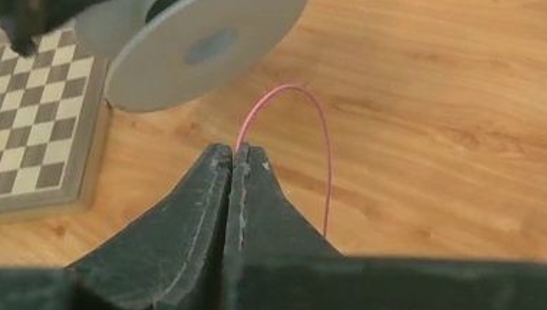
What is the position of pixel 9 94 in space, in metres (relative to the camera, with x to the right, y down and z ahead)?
(-0.334, -0.077, 0.762)

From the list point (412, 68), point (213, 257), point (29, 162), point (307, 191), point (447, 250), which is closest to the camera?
point (213, 257)

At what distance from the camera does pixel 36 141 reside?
2.302 feet

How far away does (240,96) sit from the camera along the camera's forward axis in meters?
0.678

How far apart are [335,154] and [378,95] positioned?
0.078 metres

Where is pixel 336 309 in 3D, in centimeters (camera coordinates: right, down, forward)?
(0.3, 0.8, 3.3)

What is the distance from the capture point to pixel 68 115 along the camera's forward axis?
708 mm

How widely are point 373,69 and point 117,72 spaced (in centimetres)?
29.7

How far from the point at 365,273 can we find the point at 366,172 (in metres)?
0.552

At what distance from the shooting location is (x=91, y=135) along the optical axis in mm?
680

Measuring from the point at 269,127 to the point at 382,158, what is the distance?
0.413 ft

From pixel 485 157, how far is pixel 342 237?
145 mm

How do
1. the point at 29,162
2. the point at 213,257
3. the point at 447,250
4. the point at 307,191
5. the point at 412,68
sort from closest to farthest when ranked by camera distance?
the point at 213,257, the point at 447,250, the point at 307,191, the point at 412,68, the point at 29,162

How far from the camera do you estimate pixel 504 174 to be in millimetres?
540

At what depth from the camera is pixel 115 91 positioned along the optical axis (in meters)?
0.463

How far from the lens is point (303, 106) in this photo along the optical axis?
0.643 meters

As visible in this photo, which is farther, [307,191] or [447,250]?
[307,191]

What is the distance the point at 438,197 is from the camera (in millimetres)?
546

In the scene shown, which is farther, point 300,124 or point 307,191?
point 300,124

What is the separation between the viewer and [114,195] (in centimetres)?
65.7

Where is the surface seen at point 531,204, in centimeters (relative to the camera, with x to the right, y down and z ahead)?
(21.1, 3.9, 51.9)

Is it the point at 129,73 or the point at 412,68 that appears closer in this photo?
the point at 129,73

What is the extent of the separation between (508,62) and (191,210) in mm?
559
